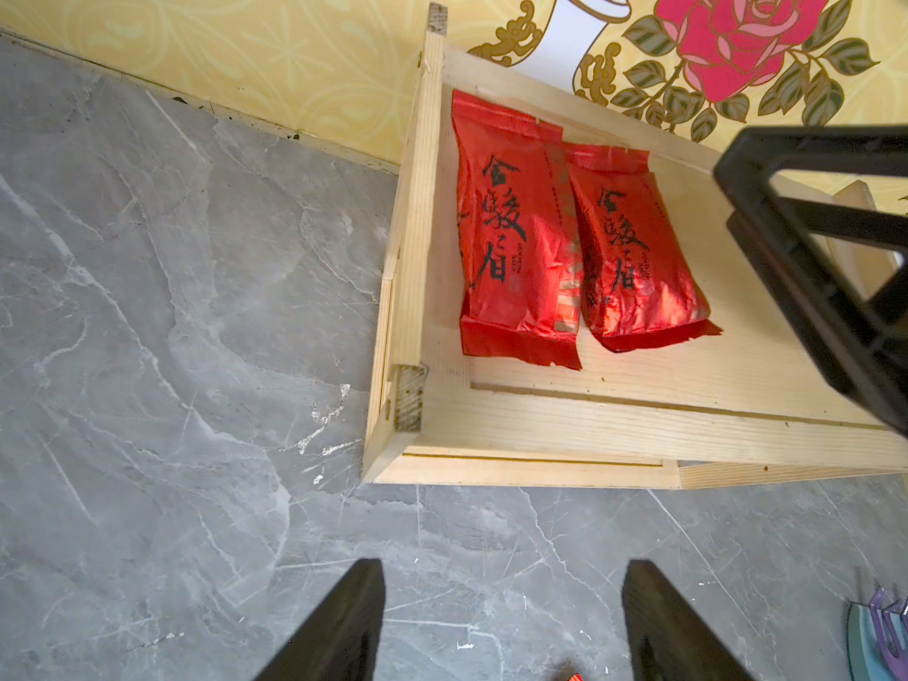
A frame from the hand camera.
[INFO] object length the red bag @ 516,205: 10.3 centimetres
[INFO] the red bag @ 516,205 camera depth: 15.3 centimetres
